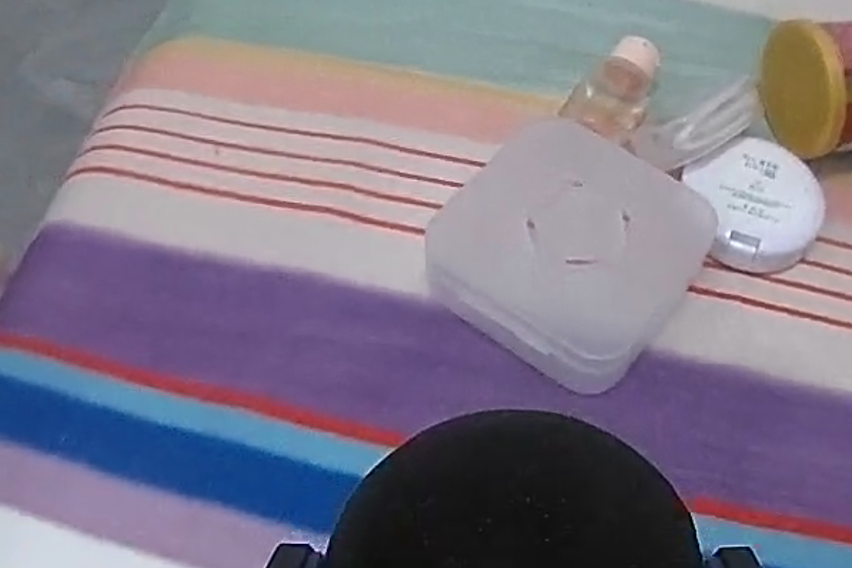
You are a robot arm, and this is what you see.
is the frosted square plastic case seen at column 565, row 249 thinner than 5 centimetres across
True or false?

False

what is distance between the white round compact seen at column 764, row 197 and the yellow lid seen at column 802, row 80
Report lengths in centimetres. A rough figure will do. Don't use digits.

Five centimetres

